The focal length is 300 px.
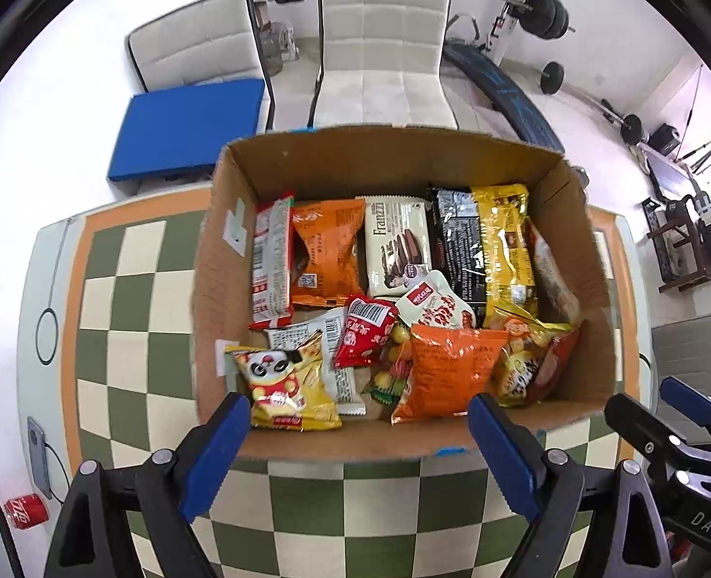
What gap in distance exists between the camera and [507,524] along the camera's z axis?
0.228 m

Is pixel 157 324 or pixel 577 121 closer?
pixel 157 324

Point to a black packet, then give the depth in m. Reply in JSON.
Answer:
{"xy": [457, 247], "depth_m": 0.265}

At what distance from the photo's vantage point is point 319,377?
9.03 inches

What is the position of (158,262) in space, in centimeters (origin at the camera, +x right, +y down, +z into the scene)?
(-24.3, -3.8, 30.7)

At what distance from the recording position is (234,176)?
0.785ft

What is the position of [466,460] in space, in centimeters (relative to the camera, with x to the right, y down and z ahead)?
(11.6, 17.6, 25.3)

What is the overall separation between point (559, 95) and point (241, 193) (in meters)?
2.381

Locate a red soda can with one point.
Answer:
(25, 510)

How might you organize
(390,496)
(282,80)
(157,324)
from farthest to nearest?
(282,80) > (157,324) > (390,496)

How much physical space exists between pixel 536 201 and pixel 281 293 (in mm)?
290

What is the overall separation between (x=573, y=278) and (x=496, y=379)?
128 mm

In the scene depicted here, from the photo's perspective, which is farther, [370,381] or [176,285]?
[176,285]

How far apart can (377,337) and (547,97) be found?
221.4 centimetres

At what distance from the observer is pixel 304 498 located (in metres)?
0.242

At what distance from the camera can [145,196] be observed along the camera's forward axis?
33.5 centimetres

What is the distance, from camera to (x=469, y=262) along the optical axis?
0.854 feet

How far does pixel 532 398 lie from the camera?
222 millimetres

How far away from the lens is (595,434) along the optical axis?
253 mm

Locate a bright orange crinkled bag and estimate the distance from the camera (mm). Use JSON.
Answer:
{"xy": [447, 367], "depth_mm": 203}

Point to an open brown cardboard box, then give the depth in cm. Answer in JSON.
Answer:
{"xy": [592, 253], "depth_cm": 20.4}

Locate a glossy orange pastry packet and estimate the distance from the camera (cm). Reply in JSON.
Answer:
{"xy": [327, 252], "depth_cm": 25.7}

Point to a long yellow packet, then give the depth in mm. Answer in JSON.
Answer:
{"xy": [505, 244], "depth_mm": 257}
